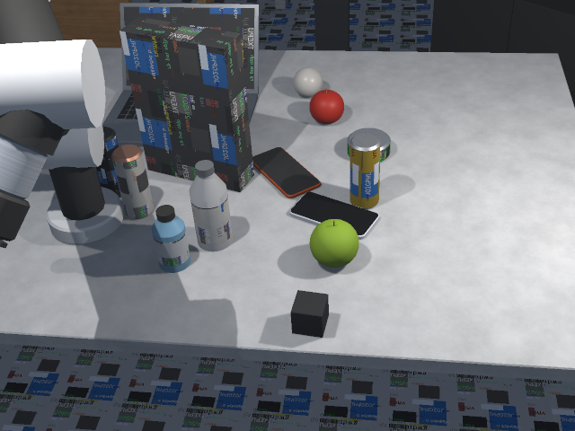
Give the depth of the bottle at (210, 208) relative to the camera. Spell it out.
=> Four feet
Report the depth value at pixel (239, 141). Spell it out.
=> Five feet
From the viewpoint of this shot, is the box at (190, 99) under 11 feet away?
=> Yes
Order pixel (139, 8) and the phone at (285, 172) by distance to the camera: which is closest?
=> The phone at (285, 172)
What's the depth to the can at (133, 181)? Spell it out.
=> Four feet
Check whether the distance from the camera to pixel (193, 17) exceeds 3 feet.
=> Yes
